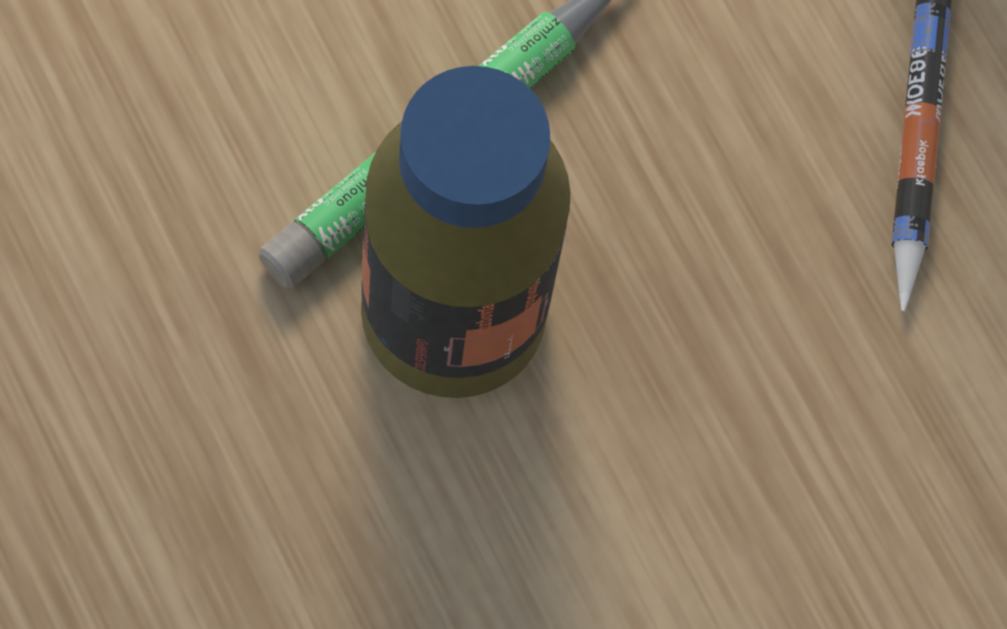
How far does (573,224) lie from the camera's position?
0.719 metres

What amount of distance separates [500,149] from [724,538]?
0.130 m

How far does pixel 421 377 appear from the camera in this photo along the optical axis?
0.694 meters

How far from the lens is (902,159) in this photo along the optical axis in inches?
28.46

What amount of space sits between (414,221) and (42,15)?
0.485 feet

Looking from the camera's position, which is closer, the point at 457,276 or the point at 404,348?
the point at 457,276

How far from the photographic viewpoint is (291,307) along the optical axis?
708 mm

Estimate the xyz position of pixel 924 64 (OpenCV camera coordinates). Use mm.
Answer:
(100, -59, 729)

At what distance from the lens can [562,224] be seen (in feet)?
2.097

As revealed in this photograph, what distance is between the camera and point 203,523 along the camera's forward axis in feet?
2.264

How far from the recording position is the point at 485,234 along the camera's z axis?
623mm

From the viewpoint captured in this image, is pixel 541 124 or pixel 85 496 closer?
pixel 541 124

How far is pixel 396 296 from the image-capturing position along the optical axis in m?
0.654

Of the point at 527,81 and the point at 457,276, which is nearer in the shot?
the point at 457,276

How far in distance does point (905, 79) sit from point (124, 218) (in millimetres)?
189

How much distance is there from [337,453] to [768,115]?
13.3 centimetres

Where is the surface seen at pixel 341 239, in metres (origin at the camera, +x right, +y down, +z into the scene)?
(-0.037, -0.017, 0.706)
